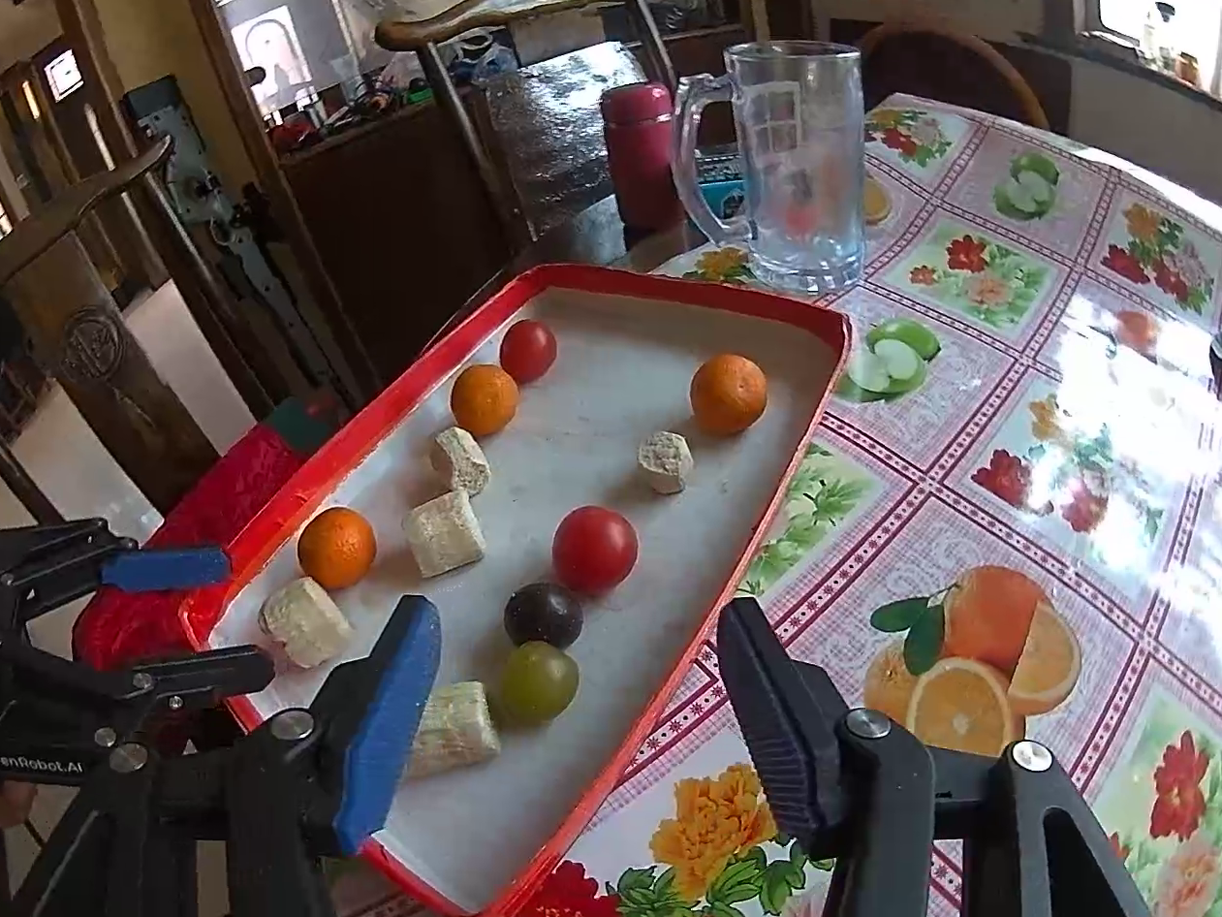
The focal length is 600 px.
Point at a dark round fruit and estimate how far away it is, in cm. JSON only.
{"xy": [540, 611], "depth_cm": 20.0}
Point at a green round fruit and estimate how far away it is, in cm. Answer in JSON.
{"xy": [540, 681], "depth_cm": 18.1}
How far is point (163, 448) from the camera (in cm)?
64.0
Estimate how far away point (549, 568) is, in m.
0.240
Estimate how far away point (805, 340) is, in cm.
28.9
